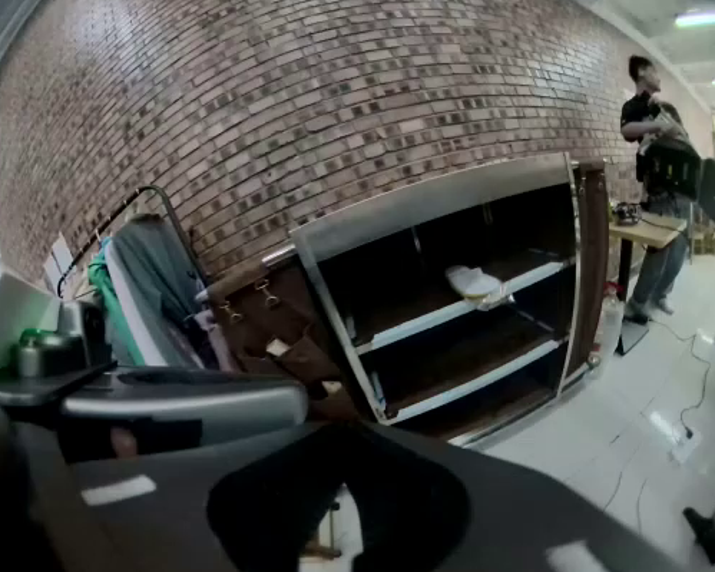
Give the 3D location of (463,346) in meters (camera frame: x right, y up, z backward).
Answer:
(0.411, -0.224, -0.766)

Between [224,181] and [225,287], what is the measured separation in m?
0.65

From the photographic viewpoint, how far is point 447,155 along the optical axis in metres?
0.87

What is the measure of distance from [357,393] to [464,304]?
1.250ft

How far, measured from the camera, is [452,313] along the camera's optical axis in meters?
0.52

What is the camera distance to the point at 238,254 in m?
0.90

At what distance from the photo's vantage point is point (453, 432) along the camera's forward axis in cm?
72.0

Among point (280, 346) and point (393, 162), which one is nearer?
point (280, 346)

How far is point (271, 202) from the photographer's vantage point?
0.86 meters

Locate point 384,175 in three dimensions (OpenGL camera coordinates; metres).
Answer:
(0.115, 0.468, -0.877)

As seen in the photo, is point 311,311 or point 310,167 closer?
point 311,311

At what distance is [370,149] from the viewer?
33.16 inches

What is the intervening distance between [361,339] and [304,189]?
66.7 cm

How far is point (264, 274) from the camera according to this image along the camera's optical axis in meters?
0.43

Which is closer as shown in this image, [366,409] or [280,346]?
[280,346]

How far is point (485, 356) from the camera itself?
67.9cm

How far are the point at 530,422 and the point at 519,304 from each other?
1.814 ft

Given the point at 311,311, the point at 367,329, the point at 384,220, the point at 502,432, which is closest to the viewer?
the point at 384,220

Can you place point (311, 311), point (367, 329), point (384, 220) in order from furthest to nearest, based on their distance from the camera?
1. point (367, 329)
2. point (311, 311)
3. point (384, 220)

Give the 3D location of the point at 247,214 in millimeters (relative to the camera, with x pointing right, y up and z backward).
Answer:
(-468, 316, -858)

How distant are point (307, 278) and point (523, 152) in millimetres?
1247

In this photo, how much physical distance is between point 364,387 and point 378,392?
11.3 centimetres

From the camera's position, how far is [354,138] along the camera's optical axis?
2.698 ft
